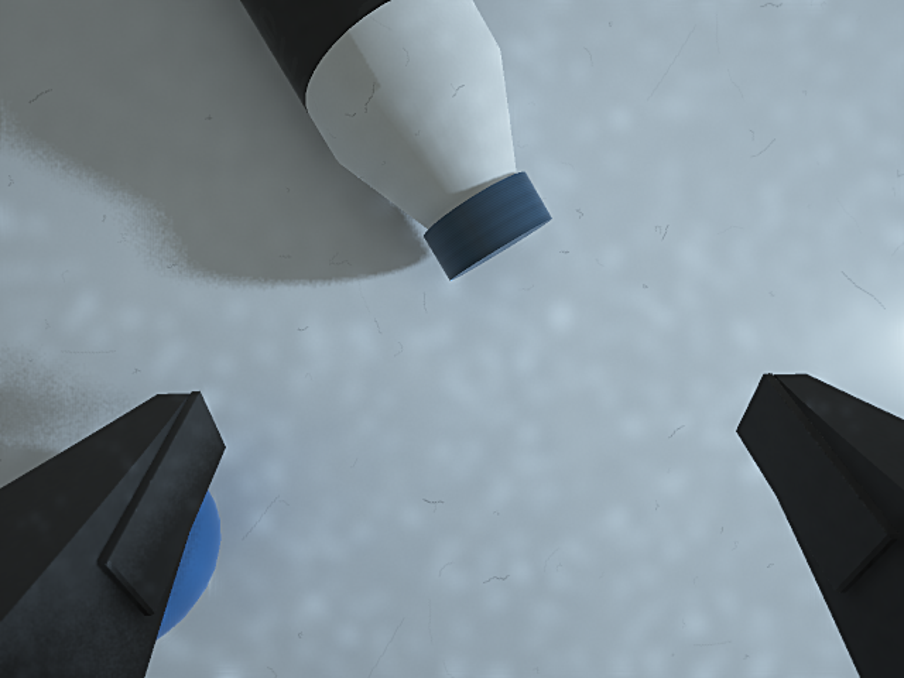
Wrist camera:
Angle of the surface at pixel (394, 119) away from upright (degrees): 52
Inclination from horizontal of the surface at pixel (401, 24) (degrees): 2
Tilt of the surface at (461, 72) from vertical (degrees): 63
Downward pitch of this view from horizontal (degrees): 81
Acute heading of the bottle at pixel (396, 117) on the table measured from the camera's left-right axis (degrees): 59
